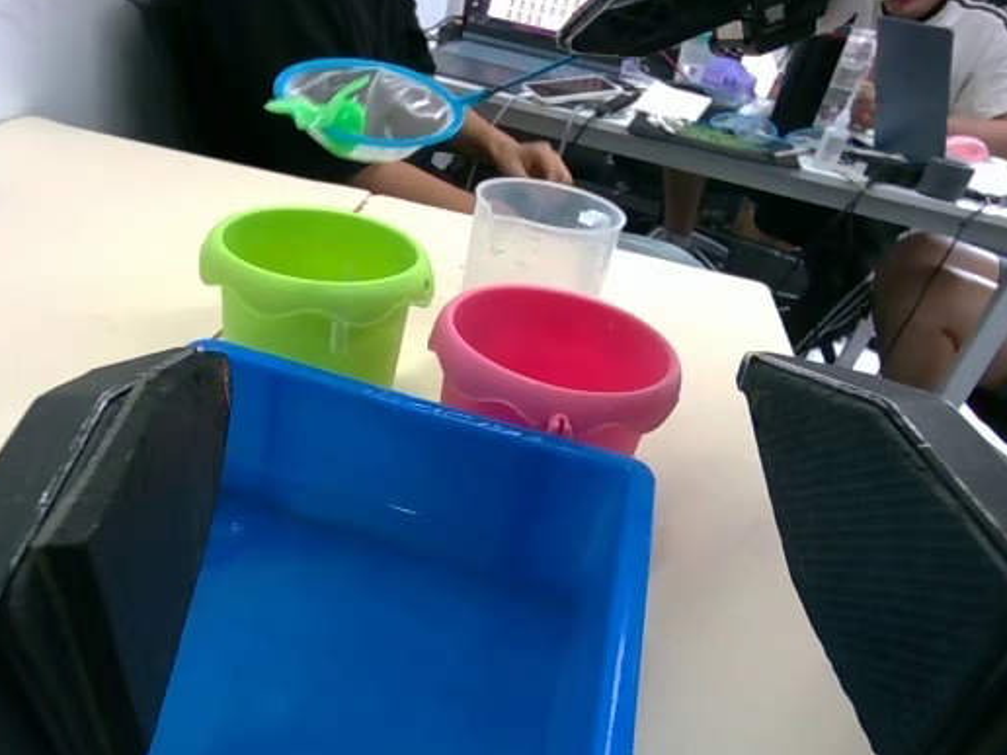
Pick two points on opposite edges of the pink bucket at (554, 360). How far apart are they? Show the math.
True size ≈ 10.8 cm
Opposite edges: (434, 328), (677, 394)
Size in pixels = sqrt((677 - 434)^2 + (394 - 328)^2) = 252 px
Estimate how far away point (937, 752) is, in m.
0.065
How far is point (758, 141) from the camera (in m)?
1.173
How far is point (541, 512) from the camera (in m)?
0.299
